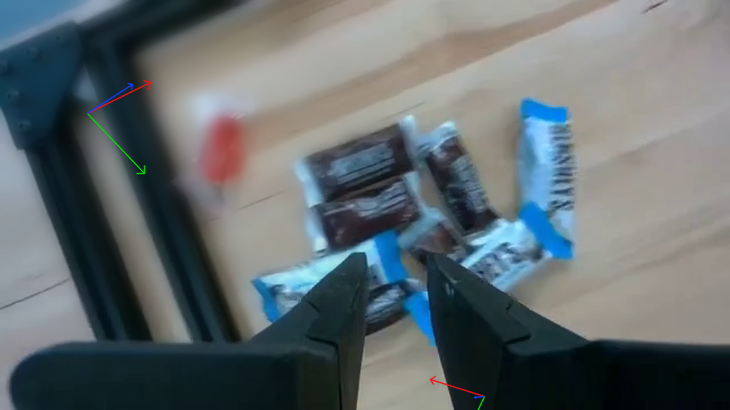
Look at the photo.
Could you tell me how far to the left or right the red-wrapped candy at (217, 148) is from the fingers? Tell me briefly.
Probably 107mm left.
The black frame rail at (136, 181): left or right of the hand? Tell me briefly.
Going by the photo, left.
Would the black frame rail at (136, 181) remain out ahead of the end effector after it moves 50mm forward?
yes
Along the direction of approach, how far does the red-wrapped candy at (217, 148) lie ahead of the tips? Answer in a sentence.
The red-wrapped candy at (217, 148) is 137mm ahead.
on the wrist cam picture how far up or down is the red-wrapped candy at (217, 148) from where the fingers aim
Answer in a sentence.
It's 11mm up.
